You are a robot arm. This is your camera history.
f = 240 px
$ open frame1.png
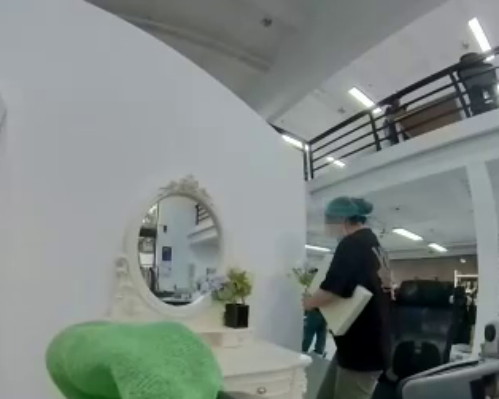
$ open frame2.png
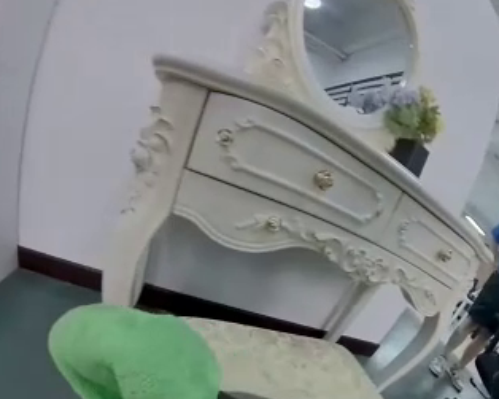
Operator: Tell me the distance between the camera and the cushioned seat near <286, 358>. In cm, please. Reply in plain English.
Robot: Depth: 29 centimetres.
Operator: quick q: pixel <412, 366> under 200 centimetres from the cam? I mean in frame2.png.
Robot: yes
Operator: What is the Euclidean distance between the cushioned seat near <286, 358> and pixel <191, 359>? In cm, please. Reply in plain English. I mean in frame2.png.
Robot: Just about 28 centimetres.
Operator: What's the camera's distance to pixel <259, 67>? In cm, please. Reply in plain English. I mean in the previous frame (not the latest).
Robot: Maybe 524 centimetres.
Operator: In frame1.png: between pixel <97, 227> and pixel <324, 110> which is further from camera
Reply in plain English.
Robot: Probably pixel <324, 110>.
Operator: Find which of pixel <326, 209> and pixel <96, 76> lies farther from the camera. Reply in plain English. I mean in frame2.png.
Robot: That would be pixel <96, 76>.
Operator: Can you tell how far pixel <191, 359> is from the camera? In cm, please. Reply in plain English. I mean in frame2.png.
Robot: About 7 centimetres.
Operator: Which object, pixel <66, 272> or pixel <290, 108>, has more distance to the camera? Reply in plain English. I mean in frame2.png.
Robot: Pixel <66, 272> is farther.
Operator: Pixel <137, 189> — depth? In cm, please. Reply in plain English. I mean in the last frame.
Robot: About 36 centimetres from the camera.
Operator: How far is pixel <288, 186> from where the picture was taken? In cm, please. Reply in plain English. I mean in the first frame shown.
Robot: I'd say 181 centimetres.
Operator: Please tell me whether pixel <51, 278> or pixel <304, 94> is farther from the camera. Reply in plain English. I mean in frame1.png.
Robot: Pixel <304, 94> is the more distant one.
